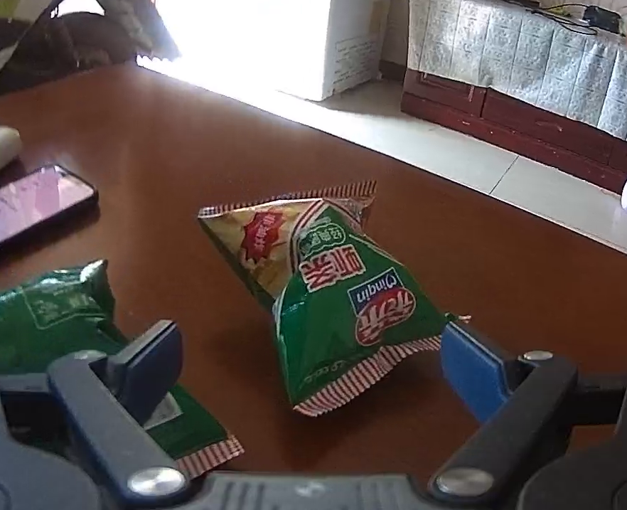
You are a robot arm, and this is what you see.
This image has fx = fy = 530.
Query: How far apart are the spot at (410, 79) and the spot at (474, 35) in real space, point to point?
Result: 0.323m
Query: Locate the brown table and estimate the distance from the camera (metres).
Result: (176, 163), 0.466m
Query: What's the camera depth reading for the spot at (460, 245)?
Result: 0.408m
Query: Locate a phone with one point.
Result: (9, 220)
